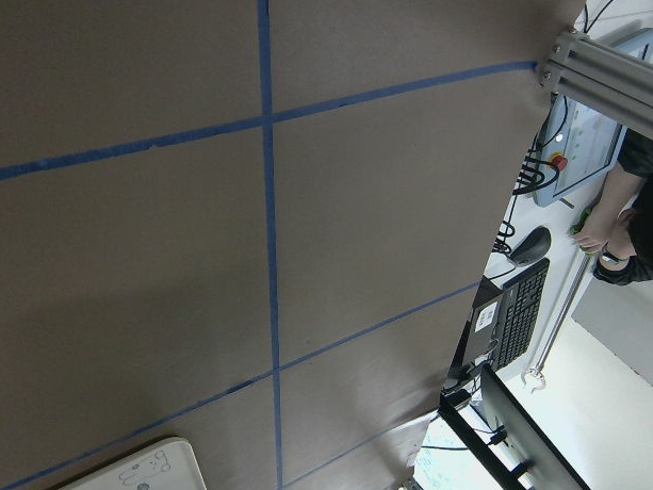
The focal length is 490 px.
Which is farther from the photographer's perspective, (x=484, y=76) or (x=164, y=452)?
(x=164, y=452)

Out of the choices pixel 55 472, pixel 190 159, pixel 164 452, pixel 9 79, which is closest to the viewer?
pixel 9 79

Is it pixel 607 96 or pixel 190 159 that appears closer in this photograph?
pixel 190 159

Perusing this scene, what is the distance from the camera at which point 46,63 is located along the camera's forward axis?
1.102ft

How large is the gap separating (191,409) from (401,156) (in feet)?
1.410

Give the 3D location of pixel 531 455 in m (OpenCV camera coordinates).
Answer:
(0.434, 0.446, 1.042)

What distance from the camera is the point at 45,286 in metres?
0.439

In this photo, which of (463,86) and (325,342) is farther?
(325,342)

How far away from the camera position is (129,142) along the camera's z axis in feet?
1.309

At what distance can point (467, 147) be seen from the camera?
62.1 cm

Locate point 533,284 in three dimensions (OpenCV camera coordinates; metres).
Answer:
(0.512, 0.099, 1.223)

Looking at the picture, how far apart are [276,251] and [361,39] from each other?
24.1 centimetres

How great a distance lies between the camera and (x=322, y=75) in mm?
451

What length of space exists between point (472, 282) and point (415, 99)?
1.388ft

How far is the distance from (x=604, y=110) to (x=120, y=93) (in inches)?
19.86

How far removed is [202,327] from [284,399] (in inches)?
10.06

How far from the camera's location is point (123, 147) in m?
0.399

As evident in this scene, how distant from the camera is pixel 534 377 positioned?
1.699 m

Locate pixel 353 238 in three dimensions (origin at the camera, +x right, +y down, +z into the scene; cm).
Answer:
(3.3, -0.9, 61.4)

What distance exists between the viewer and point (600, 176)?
102.1cm

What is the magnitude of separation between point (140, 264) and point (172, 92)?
173 mm

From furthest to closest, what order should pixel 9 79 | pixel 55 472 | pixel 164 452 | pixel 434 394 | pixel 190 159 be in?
pixel 434 394 > pixel 164 452 > pixel 55 472 > pixel 190 159 > pixel 9 79

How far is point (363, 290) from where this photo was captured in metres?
0.697
